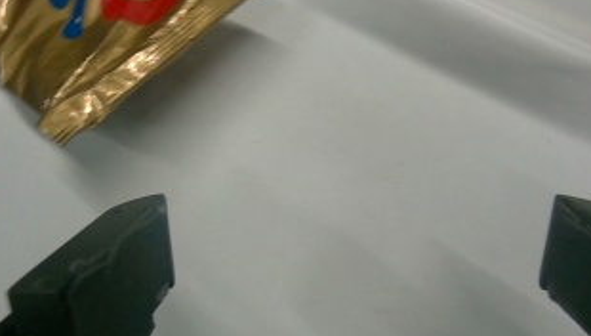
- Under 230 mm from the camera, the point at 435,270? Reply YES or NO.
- YES.
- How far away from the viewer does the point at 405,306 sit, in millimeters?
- ~120 mm.
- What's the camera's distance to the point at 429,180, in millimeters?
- ~139 mm.
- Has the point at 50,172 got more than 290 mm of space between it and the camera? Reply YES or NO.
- NO.
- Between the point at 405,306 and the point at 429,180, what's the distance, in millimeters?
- ~44 mm.
